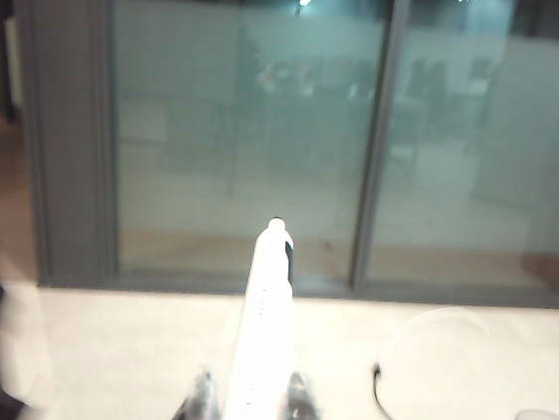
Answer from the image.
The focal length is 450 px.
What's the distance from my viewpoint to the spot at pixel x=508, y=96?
~179 cm.
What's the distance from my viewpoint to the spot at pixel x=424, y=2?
~164 cm.
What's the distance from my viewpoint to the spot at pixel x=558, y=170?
~194 cm.
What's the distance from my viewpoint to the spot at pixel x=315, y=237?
~195 cm.
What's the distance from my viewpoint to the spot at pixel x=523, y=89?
~179 cm.
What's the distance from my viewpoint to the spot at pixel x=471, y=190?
~193 cm.
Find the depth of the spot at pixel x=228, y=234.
~189 cm.
